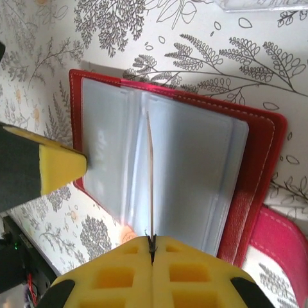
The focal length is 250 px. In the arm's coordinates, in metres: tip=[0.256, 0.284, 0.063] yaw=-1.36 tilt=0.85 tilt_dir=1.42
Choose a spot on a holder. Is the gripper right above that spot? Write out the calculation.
Holder: pixel (256, 173)
Where the gripper would land: (214, 215)
Error right in the image ≈ 0.017 m
Error up in the image ≈ 0.023 m
Image right, in the arm's axes = (cos(yaw), sin(yaw)) = (cos(-1.36), sin(-1.36)) = (0.209, -0.978)
Image up, in the arm's axes = (-sin(yaw), cos(yaw)) = (0.978, 0.209)
Move = error right × image right + error up × image up = 0.017 × (0.209, -0.978) + 0.023 × (0.978, 0.209) = (0.026, -0.012) m
Goal = tip + move = (0.256, 0.284) + (0.026, -0.012) = (0.282, 0.272) m
Length of the move = √(0.026² + (-0.012)²) = 0.029 m
Lined up (within 0.02 m)? 0.029 ≥ 0.02, so no
